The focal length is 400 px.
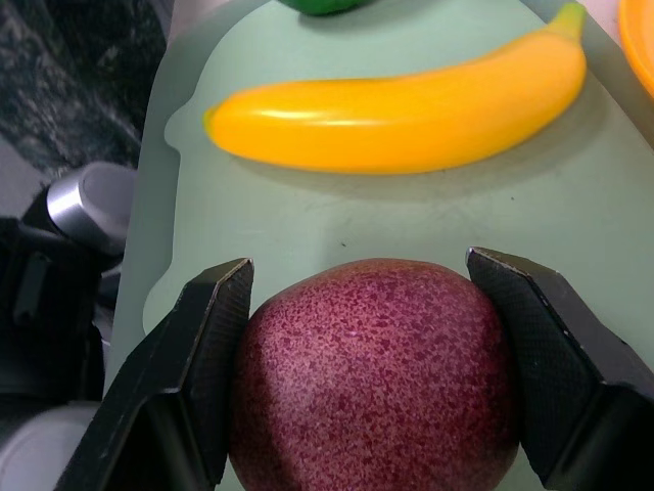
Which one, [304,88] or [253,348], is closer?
[253,348]

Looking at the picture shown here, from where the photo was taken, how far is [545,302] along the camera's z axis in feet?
0.221

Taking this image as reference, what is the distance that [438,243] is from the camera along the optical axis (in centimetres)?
13.2

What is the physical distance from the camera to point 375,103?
0.429 feet

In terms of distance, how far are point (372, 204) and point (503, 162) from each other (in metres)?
0.049

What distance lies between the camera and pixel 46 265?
0.956ft

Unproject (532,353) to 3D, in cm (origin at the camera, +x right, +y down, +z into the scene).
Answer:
(3.6, 1.8, 6.8)

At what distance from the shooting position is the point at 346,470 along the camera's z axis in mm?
60

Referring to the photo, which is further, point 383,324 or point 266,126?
point 266,126

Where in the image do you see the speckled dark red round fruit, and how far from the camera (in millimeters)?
[373, 373], 65 millimeters

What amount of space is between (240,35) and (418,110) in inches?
5.86

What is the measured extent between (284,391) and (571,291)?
0.053m

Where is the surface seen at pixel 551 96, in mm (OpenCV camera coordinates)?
(74, -48, 128)

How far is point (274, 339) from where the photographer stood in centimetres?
7.4

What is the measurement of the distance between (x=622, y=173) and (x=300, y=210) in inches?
4.29

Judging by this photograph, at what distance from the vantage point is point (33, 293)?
0.894ft

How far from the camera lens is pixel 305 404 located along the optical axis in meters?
0.064

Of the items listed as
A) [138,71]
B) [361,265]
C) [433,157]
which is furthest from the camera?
[138,71]
